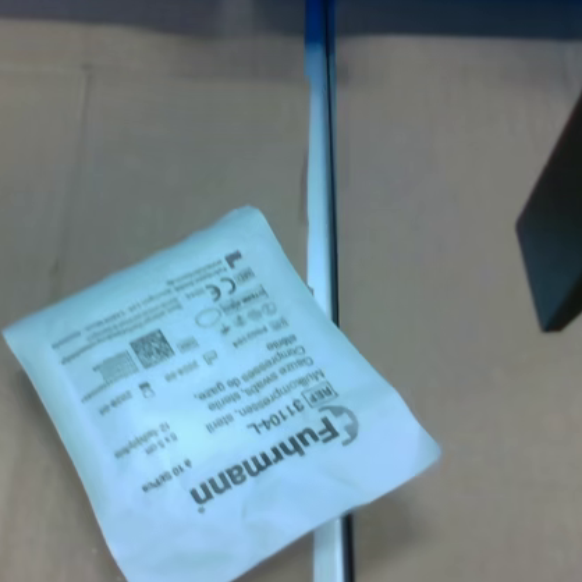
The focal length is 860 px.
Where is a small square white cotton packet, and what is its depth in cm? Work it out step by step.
Location: (224, 423)
Endpoints: (81, 478), (341, 334)
Size in the image = √((341 − 81)² + (478 − 334)²) = 297 px
True size ≈ 7.0 cm
Depth = focal length × true size ÷ size in the image = 860 × 7.0 ÷ 297 = 20.3 cm
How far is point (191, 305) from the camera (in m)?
0.211
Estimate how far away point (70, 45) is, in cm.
28.9
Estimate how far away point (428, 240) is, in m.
0.251
